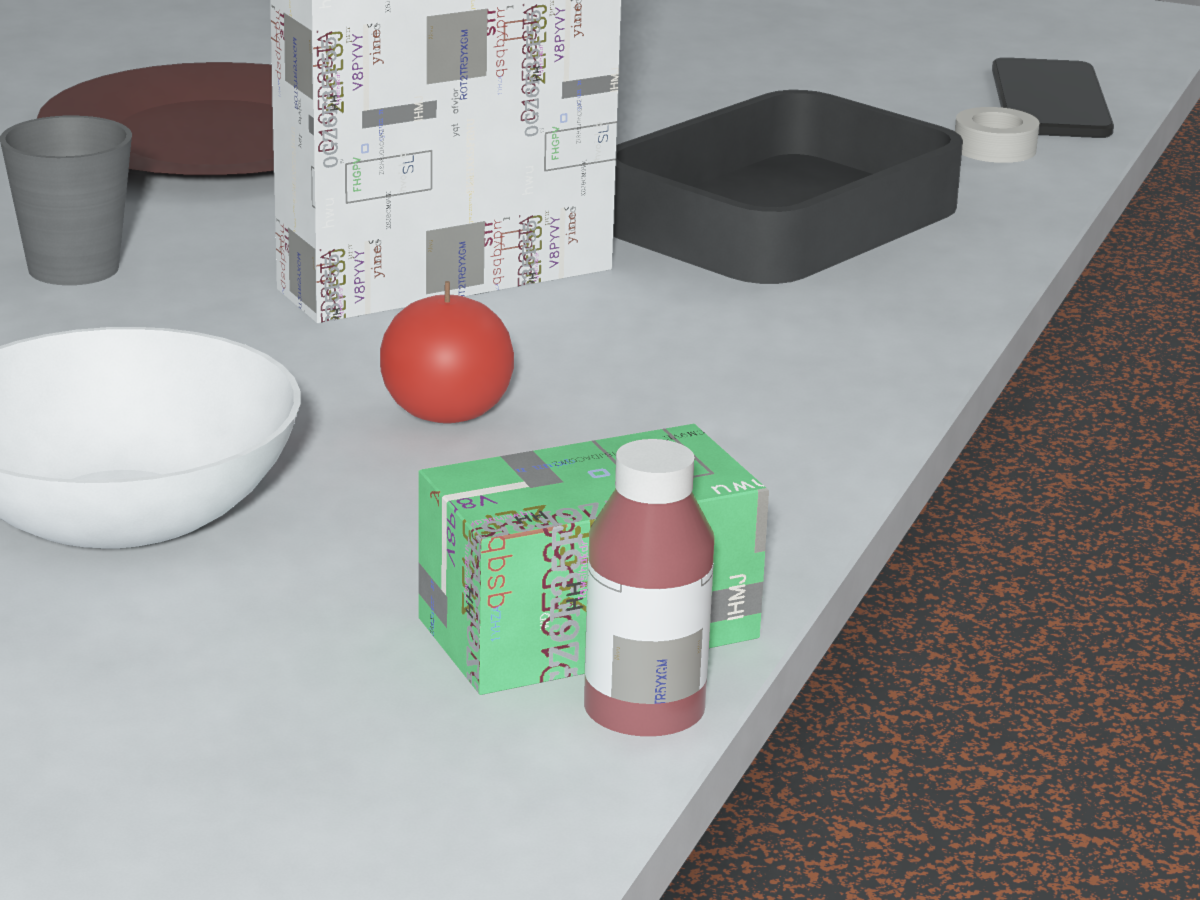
Prompt: I'm trying to tell which is farther from the camera, the phone at x=1054, y=95 or the cup at x=69, y=195.
Response: The phone.

Prompt: Range to the box at x=537, y=553 (feet)?
Response: 3.5 ft.

Prompt: How far back from the lens is the bottle at x=649, y=596 (feet)?
Response: 3.4 ft.

Prompt: Can you tell me which is farther away, the surface at x=653, y=140 or the surface at x=1169, y=152?
Response: The surface at x=1169, y=152.

Prompt: The surface at x=254, y=106 — depth (feet)?
Response: 5.7 ft.

Prompt: Do you think the surface at x=83, y=617 or the surface at x=870, y=160 is closer to the camera?
Response: The surface at x=83, y=617.

